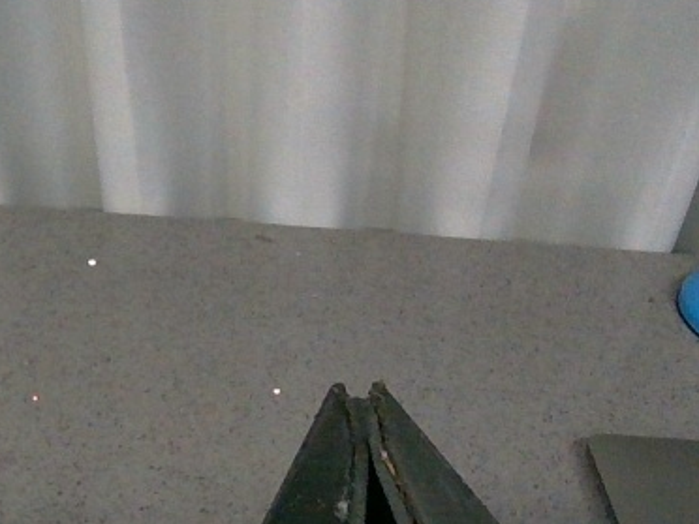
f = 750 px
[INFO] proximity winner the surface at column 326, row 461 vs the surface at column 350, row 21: the surface at column 326, row 461
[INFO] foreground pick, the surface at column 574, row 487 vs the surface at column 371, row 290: the surface at column 574, row 487
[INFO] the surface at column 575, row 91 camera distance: 620 millimetres
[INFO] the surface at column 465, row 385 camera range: 488 millimetres
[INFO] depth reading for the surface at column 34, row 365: 466 millimetres
